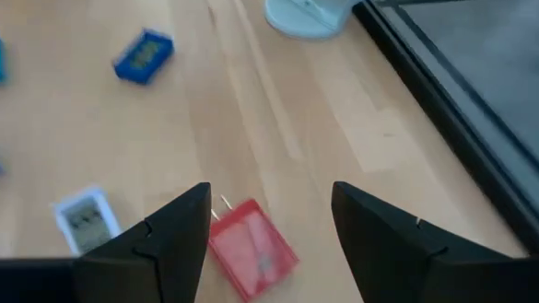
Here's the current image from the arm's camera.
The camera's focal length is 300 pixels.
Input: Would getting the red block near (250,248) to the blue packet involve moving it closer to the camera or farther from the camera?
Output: Farther.
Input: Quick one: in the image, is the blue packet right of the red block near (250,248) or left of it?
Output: Left.
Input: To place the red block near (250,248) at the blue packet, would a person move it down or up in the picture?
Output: Up.
